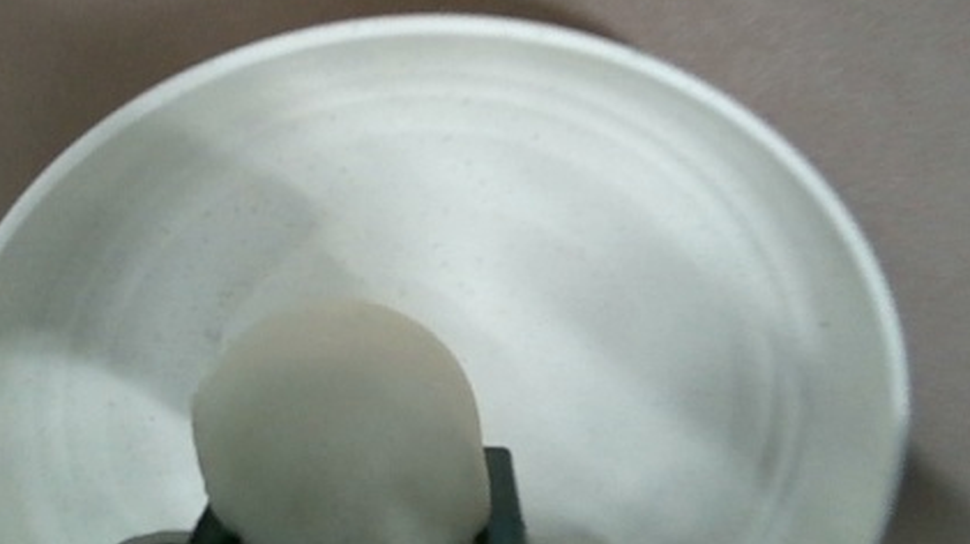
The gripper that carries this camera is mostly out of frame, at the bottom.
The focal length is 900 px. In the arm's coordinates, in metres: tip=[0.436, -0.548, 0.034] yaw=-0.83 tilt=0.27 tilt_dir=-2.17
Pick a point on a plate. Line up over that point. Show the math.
Plate: pixel (657, 298)
Spot straight below the gripper: (370, 532)
Offset right in the image ≈ 0.062 m
Offset up in the image ≈ 0.028 m
Image right, in the arm's axes = (cos(yaw), sin(yaw)) = (cos(-0.83), sin(-0.83)) = (0.675, -0.738)
Image up, in the arm's axes = (-sin(yaw), cos(yaw)) = (0.738, 0.675)
Move = offset right × image right + offset up × image up = 0.062 × (0.675, -0.738) + 0.028 × (0.738, 0.675) = (0.063, -0.027) m
Goal = tip + move = (0.436, -0.548) + (0.063, -0.027) = (0.499, -0.575) m
Length of the move = √(0.063² + (-0.027)²) = 0.069 m
Lined up before moving (within 0.02 m)? 0.069 ≥ 0.02, so no
